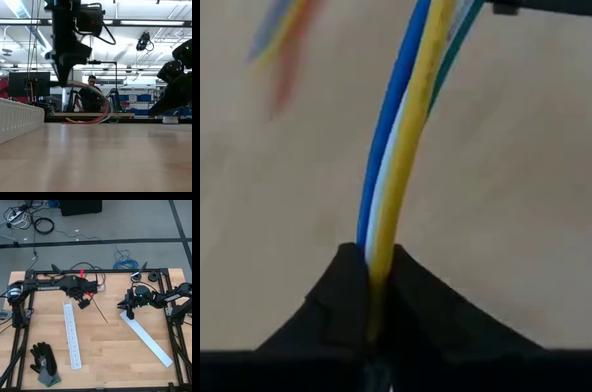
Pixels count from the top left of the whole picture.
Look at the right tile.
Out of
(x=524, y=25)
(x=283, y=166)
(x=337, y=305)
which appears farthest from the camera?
(x=283, y=166)

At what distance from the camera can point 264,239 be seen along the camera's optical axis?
24.0 centimetres

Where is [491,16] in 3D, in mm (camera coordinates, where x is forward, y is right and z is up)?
(200, 43, 82)

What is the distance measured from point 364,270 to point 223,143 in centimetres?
18.0

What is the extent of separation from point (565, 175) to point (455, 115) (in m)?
0.056

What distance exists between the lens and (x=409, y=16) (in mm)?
206

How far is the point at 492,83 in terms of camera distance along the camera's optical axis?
0.204 meters

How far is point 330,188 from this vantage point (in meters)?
0.227

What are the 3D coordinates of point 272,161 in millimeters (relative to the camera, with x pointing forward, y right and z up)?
(232, -70, 19)

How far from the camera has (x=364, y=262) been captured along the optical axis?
0.307 ft

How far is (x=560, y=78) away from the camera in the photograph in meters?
0.198

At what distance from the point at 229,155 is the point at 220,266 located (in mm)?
69

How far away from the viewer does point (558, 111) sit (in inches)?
7.87

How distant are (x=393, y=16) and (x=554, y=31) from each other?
0.241 ft

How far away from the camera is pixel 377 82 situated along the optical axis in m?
0.214

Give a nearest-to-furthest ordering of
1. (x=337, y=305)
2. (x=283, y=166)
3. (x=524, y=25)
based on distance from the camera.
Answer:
(x=337, y=305) → (x=524, y=25) → (x=283, y=166)

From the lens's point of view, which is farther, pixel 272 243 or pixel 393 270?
pixel 272 243

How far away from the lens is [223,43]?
0.746ft

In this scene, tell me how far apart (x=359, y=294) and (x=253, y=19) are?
198 mm

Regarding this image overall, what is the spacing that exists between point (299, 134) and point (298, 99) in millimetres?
19

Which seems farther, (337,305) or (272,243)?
(272,243)

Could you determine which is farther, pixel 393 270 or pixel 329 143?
pixel 329 143

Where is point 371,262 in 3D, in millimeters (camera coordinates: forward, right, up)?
(93, -6, -15)
